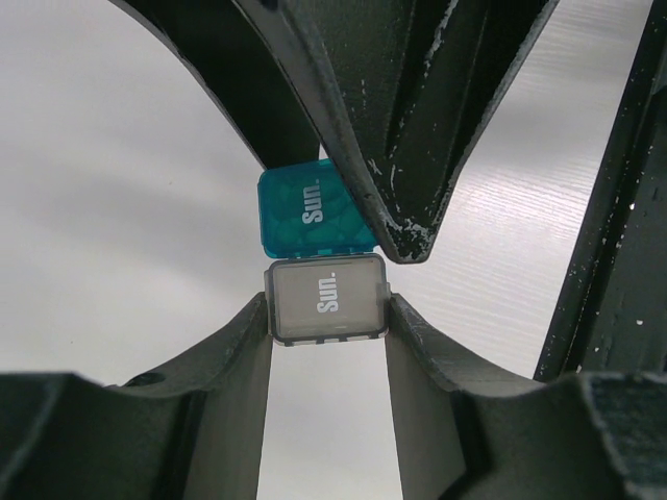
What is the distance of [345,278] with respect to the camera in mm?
133

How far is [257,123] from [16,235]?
1.273ft

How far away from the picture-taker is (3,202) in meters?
0.410

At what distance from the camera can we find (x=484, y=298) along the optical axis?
0.335 meters

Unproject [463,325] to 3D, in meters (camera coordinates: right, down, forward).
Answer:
(0.104, 0.060, 0.337)

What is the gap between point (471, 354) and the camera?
0.291 feet

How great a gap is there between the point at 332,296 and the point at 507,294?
245 millimetres

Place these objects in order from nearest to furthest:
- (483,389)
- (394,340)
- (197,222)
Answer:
(483,389) → (394,340) → (197,222)

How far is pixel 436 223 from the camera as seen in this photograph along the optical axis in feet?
0.370

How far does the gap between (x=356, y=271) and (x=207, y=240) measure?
0.895ft

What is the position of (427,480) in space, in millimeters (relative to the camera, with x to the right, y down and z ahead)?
(19, 48, 85)

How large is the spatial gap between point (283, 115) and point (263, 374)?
0.099 meters

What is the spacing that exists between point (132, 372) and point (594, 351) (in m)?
0.403

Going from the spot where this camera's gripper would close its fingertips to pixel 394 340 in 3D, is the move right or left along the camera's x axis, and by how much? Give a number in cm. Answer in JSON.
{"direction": "right", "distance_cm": 2.0}

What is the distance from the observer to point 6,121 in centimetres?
41.3

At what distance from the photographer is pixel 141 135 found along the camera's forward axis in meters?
0.390

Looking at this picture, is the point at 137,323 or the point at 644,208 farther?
the point at 137,323

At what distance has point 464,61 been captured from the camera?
0.095 m

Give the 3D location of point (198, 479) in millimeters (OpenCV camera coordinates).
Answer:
(-24, 40, 70)

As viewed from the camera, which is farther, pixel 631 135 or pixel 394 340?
pixel 631 135

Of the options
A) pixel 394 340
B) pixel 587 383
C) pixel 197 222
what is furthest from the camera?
pixel 197 222

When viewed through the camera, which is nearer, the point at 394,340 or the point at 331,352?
the point at 394,340

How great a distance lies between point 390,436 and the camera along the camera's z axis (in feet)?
1.124

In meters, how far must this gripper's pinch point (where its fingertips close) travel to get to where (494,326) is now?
0.230

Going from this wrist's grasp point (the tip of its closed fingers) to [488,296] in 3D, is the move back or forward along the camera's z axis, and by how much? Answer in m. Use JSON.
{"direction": "forward", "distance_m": 0.185}

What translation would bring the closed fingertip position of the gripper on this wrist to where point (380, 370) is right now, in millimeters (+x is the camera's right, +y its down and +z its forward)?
(39, 82, 196)

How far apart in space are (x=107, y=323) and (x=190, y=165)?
17.1cm
